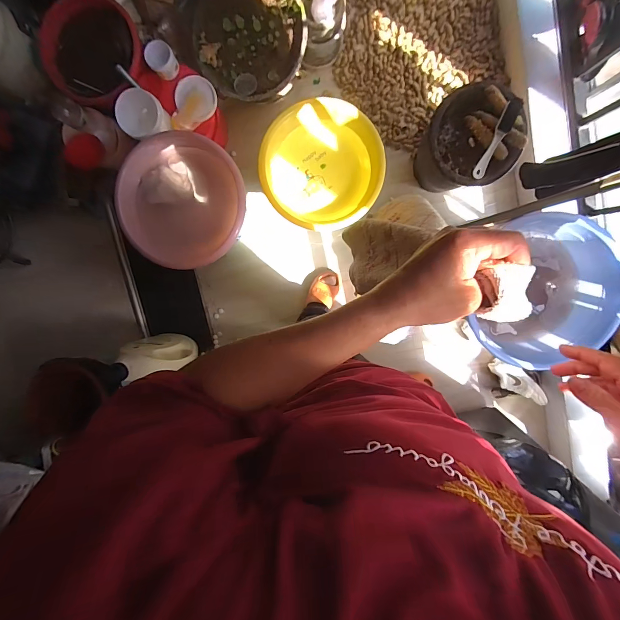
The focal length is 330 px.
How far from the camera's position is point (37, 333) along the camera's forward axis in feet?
3.862

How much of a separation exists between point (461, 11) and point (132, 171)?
121.6 centimetres

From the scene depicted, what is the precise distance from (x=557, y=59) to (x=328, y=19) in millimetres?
735

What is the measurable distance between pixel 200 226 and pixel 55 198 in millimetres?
669

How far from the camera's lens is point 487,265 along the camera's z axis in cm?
25.3

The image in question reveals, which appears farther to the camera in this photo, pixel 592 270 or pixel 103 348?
pixel 103 348

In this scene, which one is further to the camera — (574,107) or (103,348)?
(103,348)

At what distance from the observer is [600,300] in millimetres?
899

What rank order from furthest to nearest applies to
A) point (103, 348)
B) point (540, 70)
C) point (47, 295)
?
point (103, 348) > point (47, 295) > point (540, 70)

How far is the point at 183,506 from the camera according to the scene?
0.467 ft

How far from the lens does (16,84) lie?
3.495 feet

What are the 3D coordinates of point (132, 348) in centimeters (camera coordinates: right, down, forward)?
(-62.1, 13.5, 114.1)

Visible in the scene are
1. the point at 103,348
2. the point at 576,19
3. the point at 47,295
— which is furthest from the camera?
the point at 103,348

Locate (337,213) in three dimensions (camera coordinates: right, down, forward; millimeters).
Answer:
(84, -299, 1007)

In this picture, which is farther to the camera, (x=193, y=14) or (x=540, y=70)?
(x=540, y=70)

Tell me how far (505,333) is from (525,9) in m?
1.021

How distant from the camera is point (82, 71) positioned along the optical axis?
3.144ft

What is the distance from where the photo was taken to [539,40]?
1.029 meters

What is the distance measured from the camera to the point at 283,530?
0.145m

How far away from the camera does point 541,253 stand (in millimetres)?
975

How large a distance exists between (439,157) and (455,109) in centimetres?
13.0

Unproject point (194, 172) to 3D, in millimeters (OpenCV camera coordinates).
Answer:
(-342, -405, 960)

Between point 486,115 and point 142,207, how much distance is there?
99.2cm
